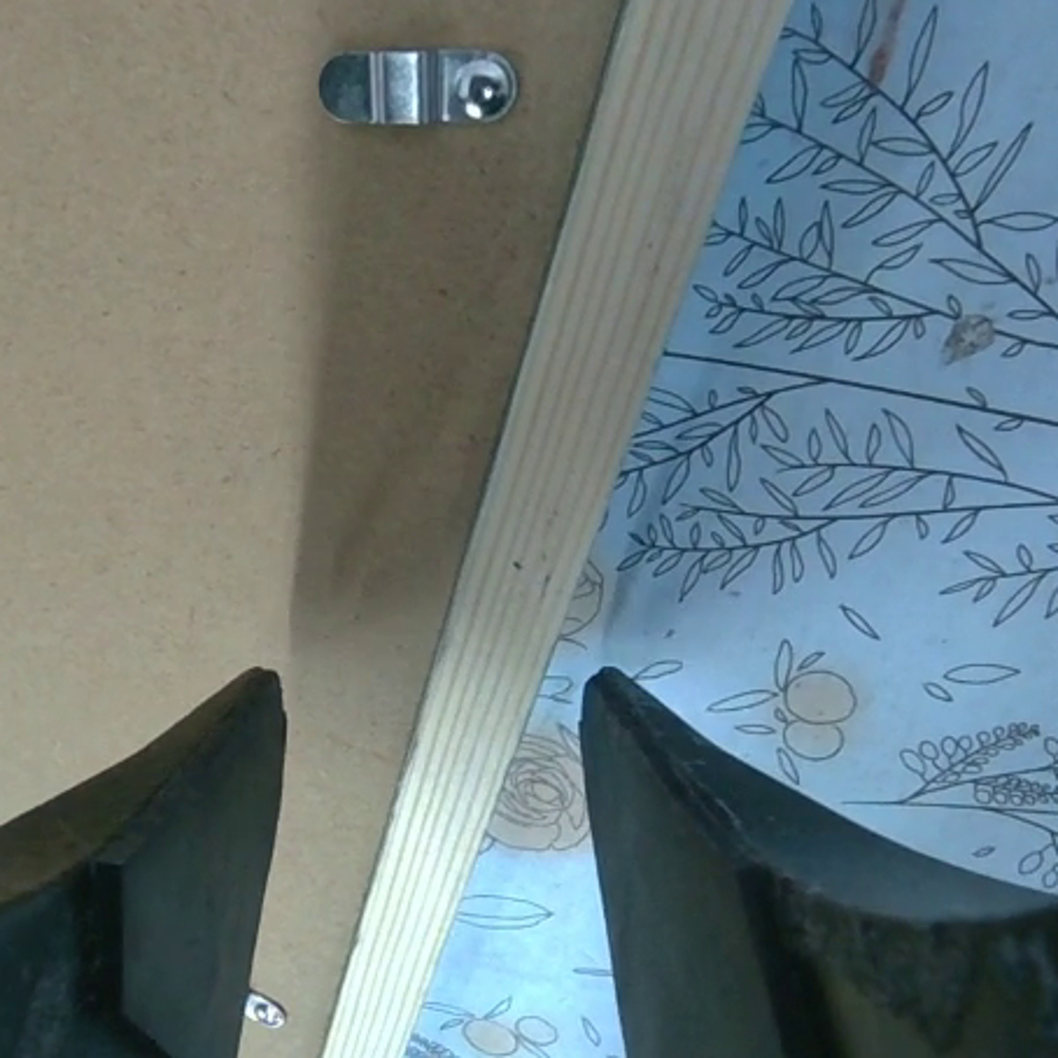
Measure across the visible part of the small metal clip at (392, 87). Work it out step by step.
True size ≈ 2.3 cm
Edge pixels: (320, 87), (516, 87)
Size in the image = 516 − 320 = 196 px
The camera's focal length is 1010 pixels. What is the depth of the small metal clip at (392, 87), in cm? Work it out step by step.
Depth = focal length × true size ÷ size in the image = 1010 × 2.3 ÷ 196 = 11.9 cm
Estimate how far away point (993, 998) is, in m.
0.044
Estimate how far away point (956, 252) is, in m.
0.119
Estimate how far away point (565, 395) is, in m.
0.124
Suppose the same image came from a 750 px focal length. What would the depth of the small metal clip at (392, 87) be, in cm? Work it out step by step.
Depth = focal length × true size ÷ size in the image = 750 × 2.3 ÷ 196 = 8.8 cm
